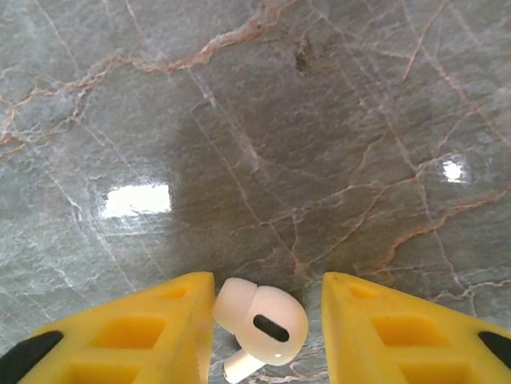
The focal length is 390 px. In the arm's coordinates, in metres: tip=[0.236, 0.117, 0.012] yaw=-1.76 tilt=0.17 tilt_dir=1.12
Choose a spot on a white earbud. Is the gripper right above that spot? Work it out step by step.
White earbud: pixel (260, 325)
Where the gripper would land: (269, 288)
Offset right in the image ≈ 0.000 m
Offset up in the image ≈ -0.003 m
Image right, in the arm's axes = (cos(yaw), sin(yaw)) = (cos(-1.76), sin(-1.76)) = (-0.188, -0.982)
Image up, in the arm's axes = (-sin(yaw), cos(yaw)) = (0.982, -0.188)
Move = offset right * image right + offset up * image up = 0.000 * (-0.188, -0.982) + (-0.003) * (0.982, -0.188) = (-0.003, 0.001) m
Target = tip + move = (0.236, 0.117) + (-0.003, 0.001) = (0.233, 0.118) m
Distance to move = sqrt((-0.003)^2 + 0.001^2) = 0.003 m
Lined up (within 0.02 m)? 0.003 < 0.02, so yes
